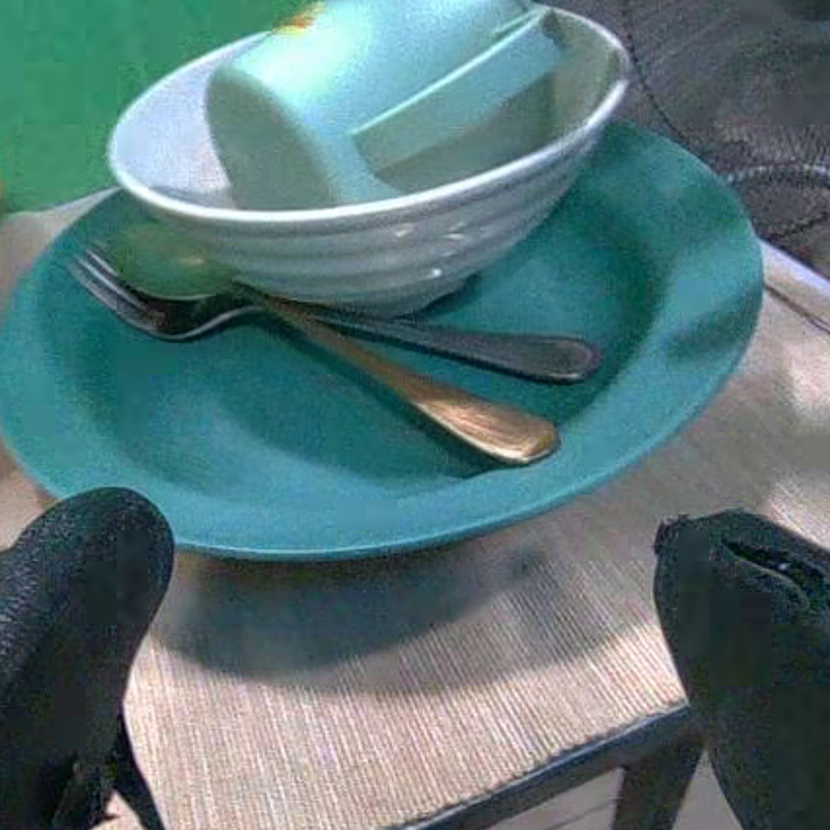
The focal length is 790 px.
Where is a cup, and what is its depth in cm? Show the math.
Position in the image: (367, 98)
Edges: (209, 119), (547, 75)
Size in pixels = √((547 − 209)² + (119 − 75)²) = 341 px
True size ≈ 9.4 cm
Distance from the camera = focal length × true size / size in pixels = 790 × 9.4 / 341 = 21.8 cm
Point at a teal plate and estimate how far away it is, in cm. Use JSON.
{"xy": [267, 452], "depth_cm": 22.3}
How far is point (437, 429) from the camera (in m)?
0.22
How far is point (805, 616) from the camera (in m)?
0.07
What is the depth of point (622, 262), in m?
0.24
